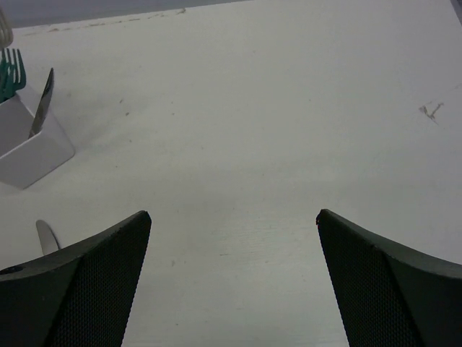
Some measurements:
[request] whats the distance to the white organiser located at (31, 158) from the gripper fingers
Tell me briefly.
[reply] Approximately 0.340 m.
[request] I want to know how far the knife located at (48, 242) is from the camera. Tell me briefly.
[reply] Roughly 0.365 m from the viewpoint.
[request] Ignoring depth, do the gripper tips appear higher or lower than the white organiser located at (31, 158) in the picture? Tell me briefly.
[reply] The gripper tips are lower in the picture.
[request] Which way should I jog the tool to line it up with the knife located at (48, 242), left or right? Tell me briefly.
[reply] For the knife located at (48, 242), it's left.
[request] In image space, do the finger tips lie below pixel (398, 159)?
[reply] Yes.
